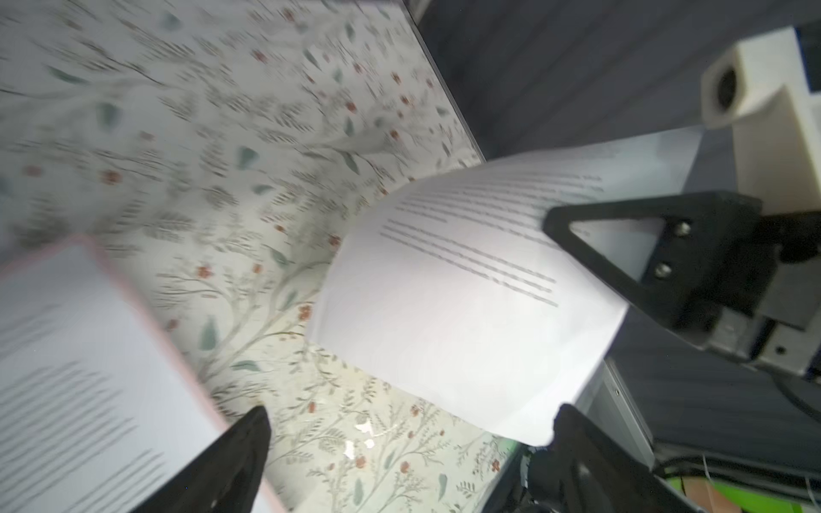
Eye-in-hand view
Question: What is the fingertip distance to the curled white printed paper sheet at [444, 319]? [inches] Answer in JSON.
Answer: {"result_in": 4.3}

